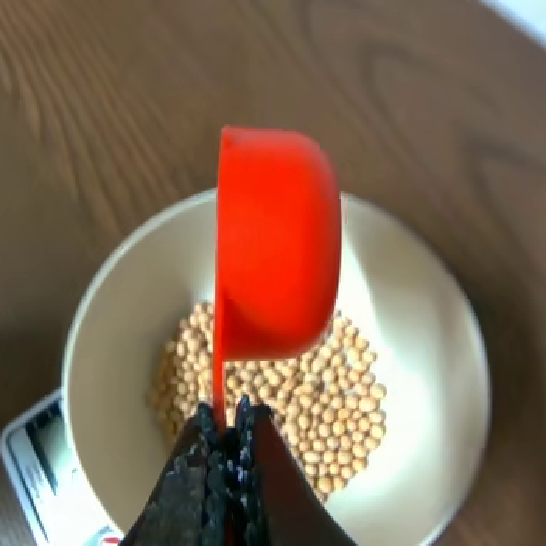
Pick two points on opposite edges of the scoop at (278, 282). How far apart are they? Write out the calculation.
Real size ≈ 2.8 cm
Edge pixels: (215, 280), (338, 284)
Size in pixels = √((338 − 215)² + (284 − 280)²) = 123 px
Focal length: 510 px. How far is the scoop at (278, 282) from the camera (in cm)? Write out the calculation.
Depth = focal length × real size / size in pixels = 510 × 2.8 / 123 = 11.6 cm
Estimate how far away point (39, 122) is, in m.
0.400
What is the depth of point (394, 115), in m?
0.357
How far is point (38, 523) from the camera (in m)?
0.269
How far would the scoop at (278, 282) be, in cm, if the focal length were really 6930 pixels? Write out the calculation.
Depth = focal length × real size / size in pixels = 6930 × 2.8 / 123 = 157.8 cm
